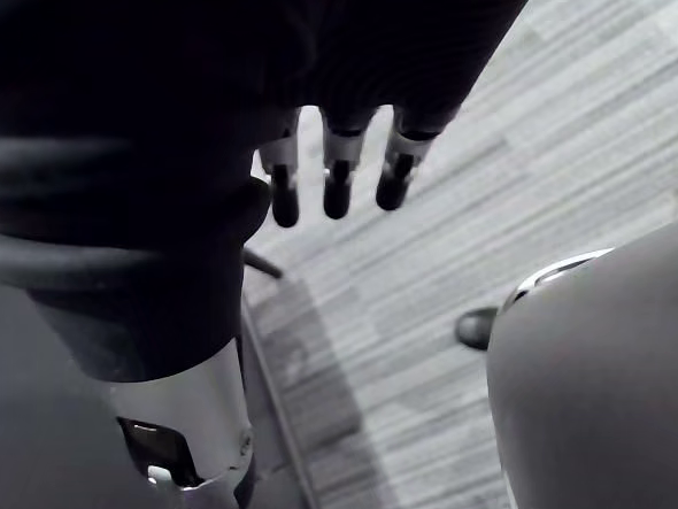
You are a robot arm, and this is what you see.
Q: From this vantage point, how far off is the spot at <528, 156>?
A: About 54.0 cm.
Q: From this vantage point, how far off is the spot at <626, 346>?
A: About 12.7 cm.
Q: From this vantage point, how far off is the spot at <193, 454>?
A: About 8.2 cm.
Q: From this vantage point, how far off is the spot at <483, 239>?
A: About 54.0 cm.
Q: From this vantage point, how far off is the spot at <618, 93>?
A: About 50.7 cm.
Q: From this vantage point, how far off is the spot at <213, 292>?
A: About 6.7 cm.
